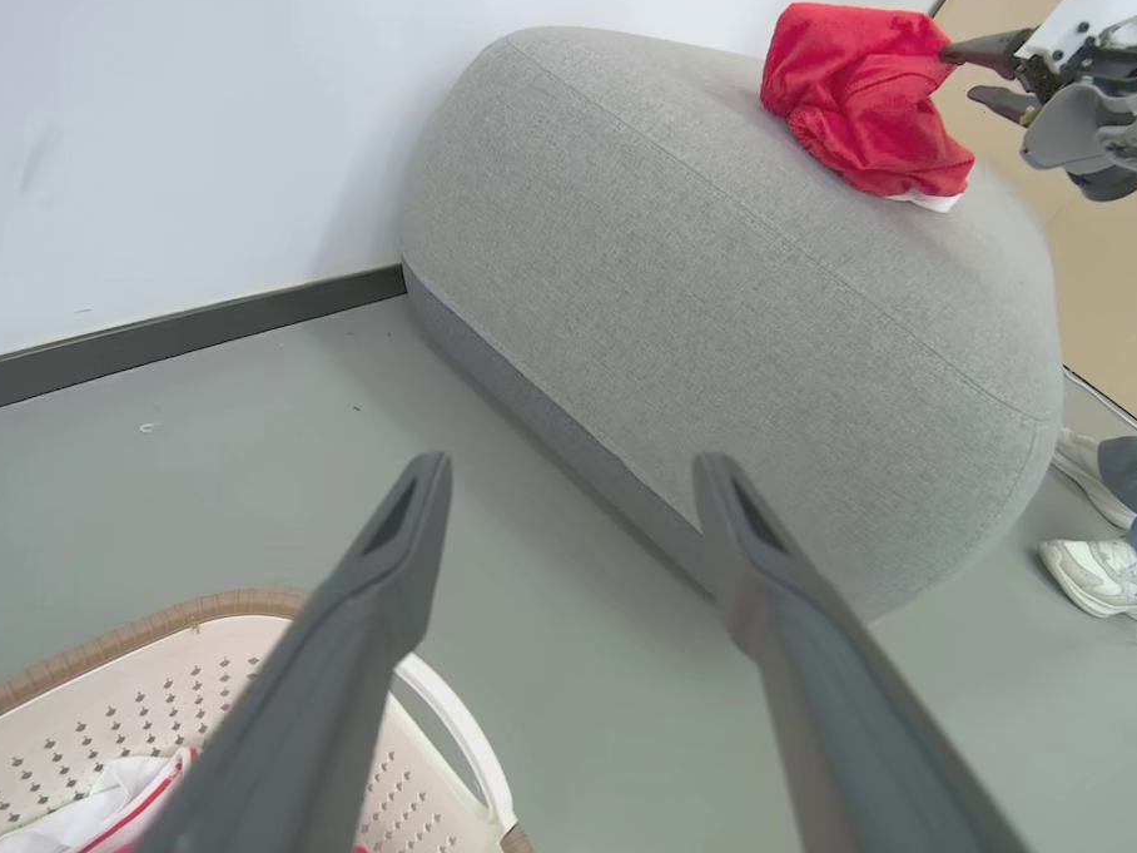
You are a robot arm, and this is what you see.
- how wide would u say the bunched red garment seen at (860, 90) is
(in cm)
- 12.8 cm
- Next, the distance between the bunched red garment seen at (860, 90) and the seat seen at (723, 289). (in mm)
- 173 mm
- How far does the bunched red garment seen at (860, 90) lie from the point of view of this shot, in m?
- 0.426 m
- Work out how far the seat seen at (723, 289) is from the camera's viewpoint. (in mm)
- 422 mm
